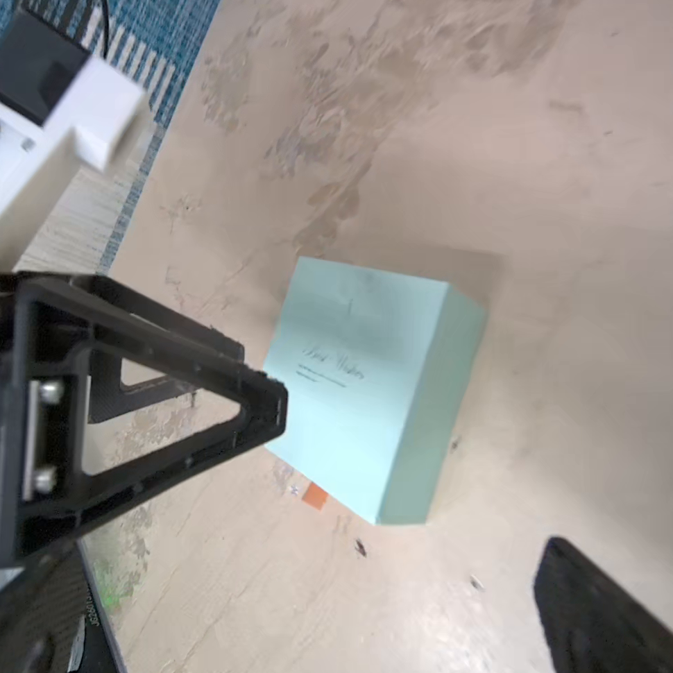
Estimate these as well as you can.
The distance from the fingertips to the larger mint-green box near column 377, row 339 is 12 centimeters.
